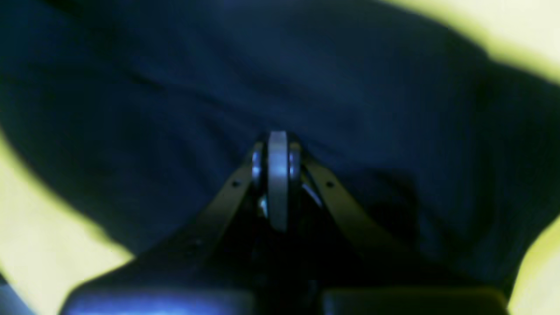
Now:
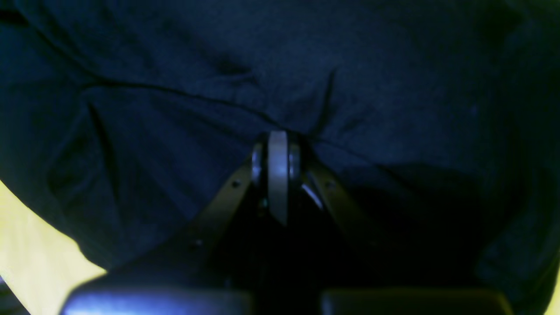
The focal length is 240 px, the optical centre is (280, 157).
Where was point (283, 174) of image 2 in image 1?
moved
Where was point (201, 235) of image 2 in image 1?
on the gripper
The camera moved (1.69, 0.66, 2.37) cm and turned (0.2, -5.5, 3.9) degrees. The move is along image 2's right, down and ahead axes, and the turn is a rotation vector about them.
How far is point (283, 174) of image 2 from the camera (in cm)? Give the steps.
Same point in image 1: it moved, so can't triangulate
Depth by eye ≈ 9.4 cm
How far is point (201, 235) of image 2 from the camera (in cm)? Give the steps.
Same point in image 1: it moves with the camera, so can't triangulate
Depth by eye ≈ 6.1 cm
